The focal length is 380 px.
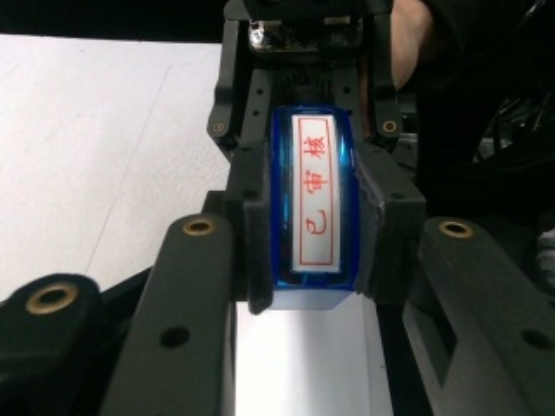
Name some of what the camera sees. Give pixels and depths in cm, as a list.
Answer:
- blue stamp (316, 208): 9.8 cm

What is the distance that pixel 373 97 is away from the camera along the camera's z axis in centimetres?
15.3

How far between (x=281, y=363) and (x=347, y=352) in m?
0.04

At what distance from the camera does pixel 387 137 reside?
14.8 centimetres

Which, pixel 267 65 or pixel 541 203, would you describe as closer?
pixel 267 65

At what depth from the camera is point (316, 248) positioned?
97 millimetres

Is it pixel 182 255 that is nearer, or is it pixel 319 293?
pixel 182 255

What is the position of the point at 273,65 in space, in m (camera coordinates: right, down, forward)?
(-0.002, -0.064, 0.169)

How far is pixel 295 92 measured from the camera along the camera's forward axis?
0.578 ft

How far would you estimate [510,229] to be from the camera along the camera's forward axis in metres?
0.35

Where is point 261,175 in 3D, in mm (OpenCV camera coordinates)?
(-4, -8, 94)

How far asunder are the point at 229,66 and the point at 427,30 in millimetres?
156

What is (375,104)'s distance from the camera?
0.499 ft

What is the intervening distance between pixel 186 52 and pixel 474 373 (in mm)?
486

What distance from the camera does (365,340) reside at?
23.6 centimetres

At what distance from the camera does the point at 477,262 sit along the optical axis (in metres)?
0.07

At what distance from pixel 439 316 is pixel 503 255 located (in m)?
0.02

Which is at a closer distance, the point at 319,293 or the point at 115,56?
the point at 319,293
